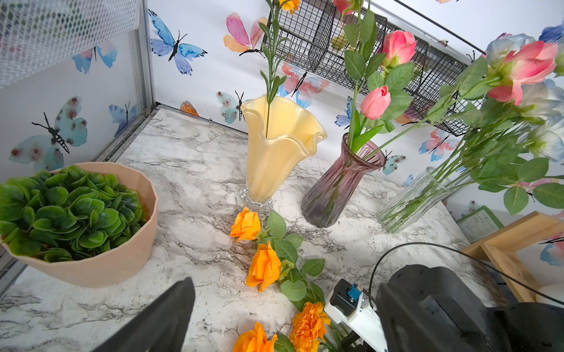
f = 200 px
(1) Would it be false to say the purple vase is to the right of the potted succulent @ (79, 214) from the camera's view? Answer in JSON.
Solution: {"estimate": "no"}
(2) As the camera sees it, on which side, right or left, is the orange marigold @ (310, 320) free to be touched without a sideways swipe also catching the potted succulent? Answer in JSON.
Solution: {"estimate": "right"}
(3) Would at least one of these be false in the camera view: 'the purple vase is left of the gripper', 'the gripper is right of the purple vase'? Answer in JSON.
Solution: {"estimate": "yes"}
